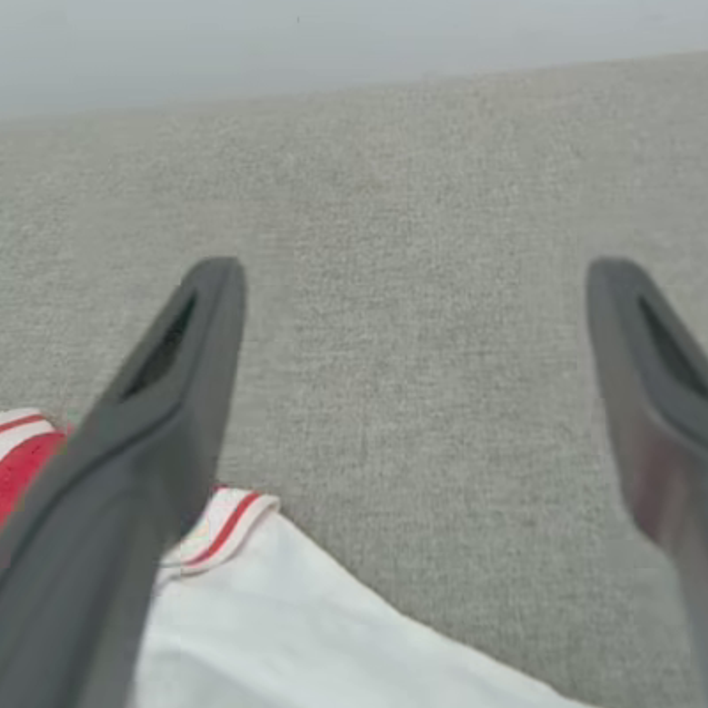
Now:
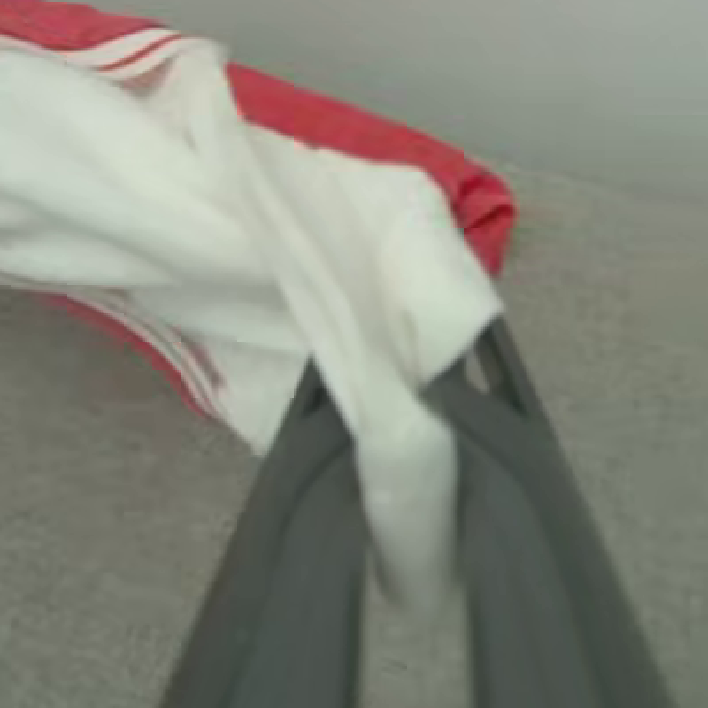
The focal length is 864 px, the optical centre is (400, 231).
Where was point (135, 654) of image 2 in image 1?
[280, 253]
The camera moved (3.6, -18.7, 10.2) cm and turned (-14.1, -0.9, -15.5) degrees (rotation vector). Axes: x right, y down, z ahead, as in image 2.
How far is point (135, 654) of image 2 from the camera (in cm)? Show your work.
In image 1: (280, 253)
Lens distortion: small
Without the rotation = (280, 253) rotated by (14.1, 0.9, 15.5) degrees = (318, 8)
Parallax in y = 8 - 654 = -646 px
Pixels from centre = 8 - 231 = -223 px
Depth = (focal length × move down - pixels from centre × move ahead) / parallax = (864 × (-18.7) - (-223) × 10.2) / (-646) = (-16156.8 - (-2274.6)) / (-646) = -13882.2 / (-646) = 21.5 cm
